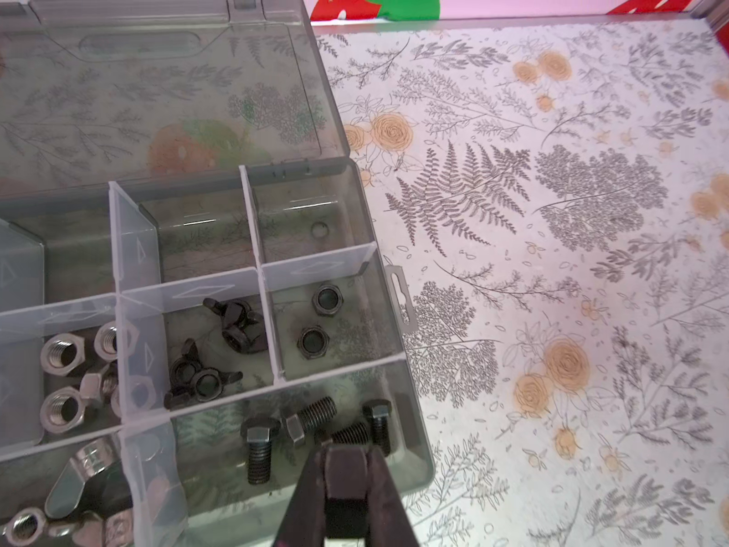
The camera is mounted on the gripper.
foreground pick, the surface at (93, 495) vs the surface at (88, 142) ... The surface at (93, 495)
distance from camera to the surface at (410, 447) ... 7.4 inches
the surface at (111, 335) camera depth ... 7.3 inches
the surface at (696, 83) observed depth ... 15.5 inches
camera-to-surface at (410, 279) distance ... 9.9 inches
camera depth of the surface at (61, 135) ... 9.1 inches
